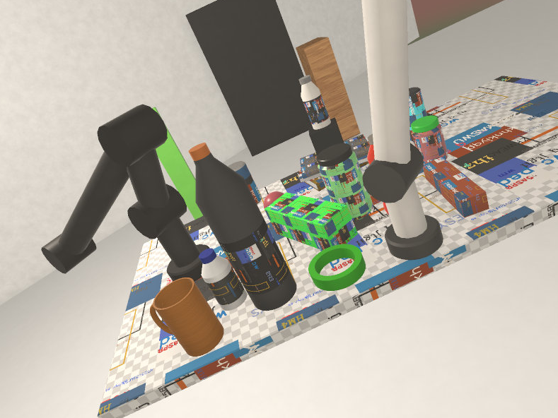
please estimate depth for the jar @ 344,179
about 810mm
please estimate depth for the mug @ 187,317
about 660mm
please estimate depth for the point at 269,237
about 687mm
